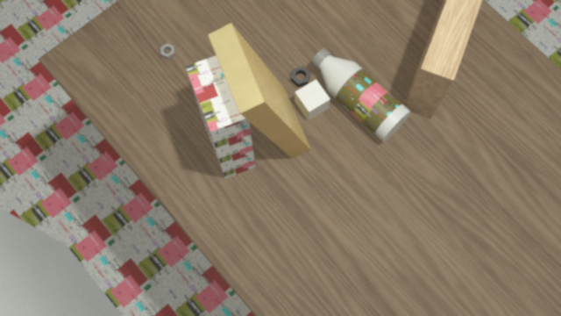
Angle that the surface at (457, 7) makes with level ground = 0°
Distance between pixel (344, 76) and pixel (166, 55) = 26.8 centimeters
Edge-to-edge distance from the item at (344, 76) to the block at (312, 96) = 0.7 centimeters
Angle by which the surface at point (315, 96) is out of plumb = 90°
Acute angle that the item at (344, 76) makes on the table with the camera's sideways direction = 45°
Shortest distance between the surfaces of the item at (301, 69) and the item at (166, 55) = 18.0 centimeters
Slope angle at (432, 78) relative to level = 90°
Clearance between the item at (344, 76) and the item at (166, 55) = 20.7 centimeters
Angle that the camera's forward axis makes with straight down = 18°
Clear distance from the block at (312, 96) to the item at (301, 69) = 1.2 centimeters
